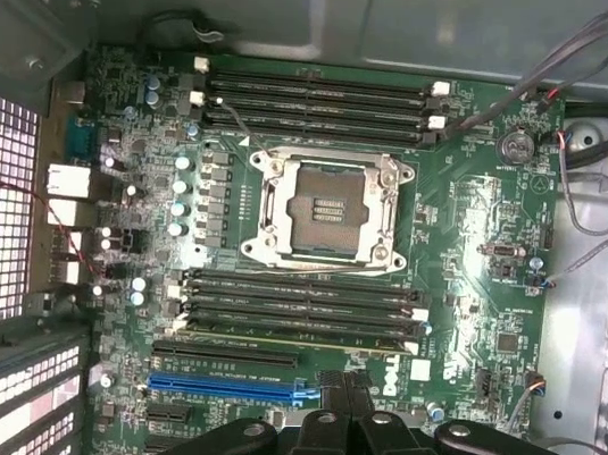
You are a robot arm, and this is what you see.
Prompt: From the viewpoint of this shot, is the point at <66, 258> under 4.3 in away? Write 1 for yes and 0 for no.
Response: 0

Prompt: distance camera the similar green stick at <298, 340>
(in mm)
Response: 278 mm

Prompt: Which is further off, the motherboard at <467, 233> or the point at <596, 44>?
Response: The motherboard at <467, 233>

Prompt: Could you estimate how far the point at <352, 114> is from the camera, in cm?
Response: 28.1 cm

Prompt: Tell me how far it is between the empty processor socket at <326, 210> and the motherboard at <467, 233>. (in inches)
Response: 3.5 in

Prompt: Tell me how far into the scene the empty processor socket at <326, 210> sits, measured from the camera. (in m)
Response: 0.279 m

